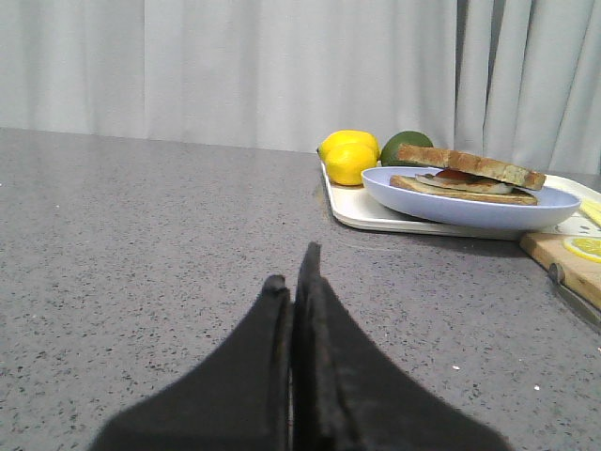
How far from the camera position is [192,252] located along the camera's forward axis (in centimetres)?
38.4

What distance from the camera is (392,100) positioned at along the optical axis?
2.549 ft

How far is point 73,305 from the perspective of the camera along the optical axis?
0.973 feet

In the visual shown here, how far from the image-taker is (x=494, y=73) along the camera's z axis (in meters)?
0.776

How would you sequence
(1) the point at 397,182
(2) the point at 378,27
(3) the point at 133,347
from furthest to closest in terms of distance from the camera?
(2) the point at 378,27 > (1) the point at 397,182 > (3) the point at 133,347

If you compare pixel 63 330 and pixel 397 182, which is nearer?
pixel 63 330

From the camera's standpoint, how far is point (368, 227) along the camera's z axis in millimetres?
458

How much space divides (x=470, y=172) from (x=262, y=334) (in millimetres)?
426

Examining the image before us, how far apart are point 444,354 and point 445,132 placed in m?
0.576

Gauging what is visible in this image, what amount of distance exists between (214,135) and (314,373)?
72.8 centimetres

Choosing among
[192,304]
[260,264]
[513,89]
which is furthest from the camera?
[513,89]

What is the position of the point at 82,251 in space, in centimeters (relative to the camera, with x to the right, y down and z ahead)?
(-17.4, 3.7, 36.9)

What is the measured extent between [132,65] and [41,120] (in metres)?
0.182

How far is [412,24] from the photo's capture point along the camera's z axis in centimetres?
73.4

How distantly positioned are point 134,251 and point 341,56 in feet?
1.653

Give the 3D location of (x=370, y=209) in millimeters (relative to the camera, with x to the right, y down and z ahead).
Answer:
(79, 5, 523)

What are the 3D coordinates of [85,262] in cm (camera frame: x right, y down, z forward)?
(-16.3, 4.4, 35.1)

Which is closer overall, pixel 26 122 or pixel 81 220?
pixel 81 220

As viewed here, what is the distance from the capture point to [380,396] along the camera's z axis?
0.222 ft

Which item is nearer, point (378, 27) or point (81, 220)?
point (81, 220)

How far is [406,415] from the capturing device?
0.207ft

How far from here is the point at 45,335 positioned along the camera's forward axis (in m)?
0.265

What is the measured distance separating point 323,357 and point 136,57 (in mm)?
747
